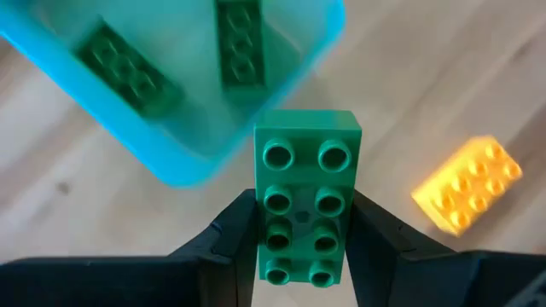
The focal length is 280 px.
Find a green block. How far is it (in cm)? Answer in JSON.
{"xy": [305, 140], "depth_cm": 8.1}
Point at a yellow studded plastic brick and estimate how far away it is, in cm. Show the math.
Position in the image: (457, 193)
Opposite edges: (430, 219), (504, 150)
Apparent size = sqrt((504 - 430)**2 + (219 - 150)**2) = 101 px
Actual size ~ 6.6 cm
Depth = focal length * actual size / apparent size = 280 * 6.6 / 101 = 18.3 cm
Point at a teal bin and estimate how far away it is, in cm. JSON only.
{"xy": [175, 67], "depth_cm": 19.8}
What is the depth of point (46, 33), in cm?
19.1
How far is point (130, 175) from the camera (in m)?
0.195
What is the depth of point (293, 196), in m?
0.088
